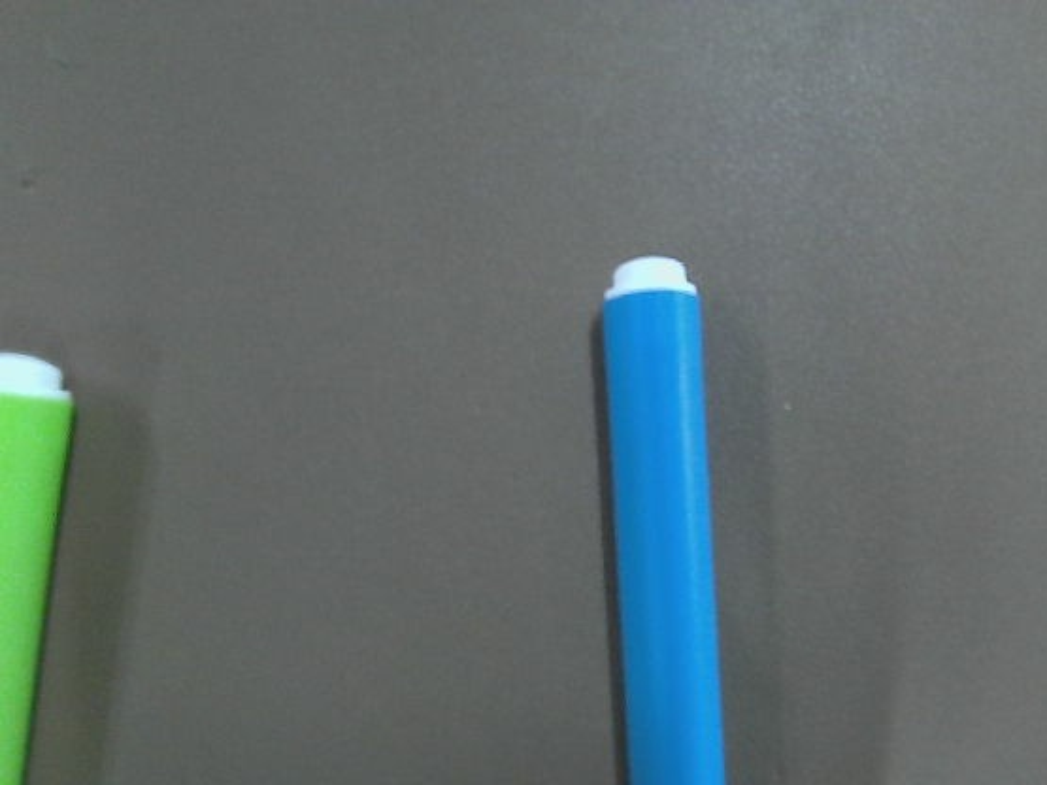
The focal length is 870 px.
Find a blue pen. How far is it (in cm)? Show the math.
Location: (651, 302)
Edges: (619, 584), (711, 579)
Size in the image = √((711 − 619)² + (584 − 579)²) = 92 px
Actual size ≈ 1.5 cm
Distance from the camera = focal length × actual size / size in the image = 870 × 1.5 / 92 = 14.2 cm
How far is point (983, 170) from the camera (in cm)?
15.0
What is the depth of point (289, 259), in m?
0.145
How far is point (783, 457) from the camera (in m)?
0.148
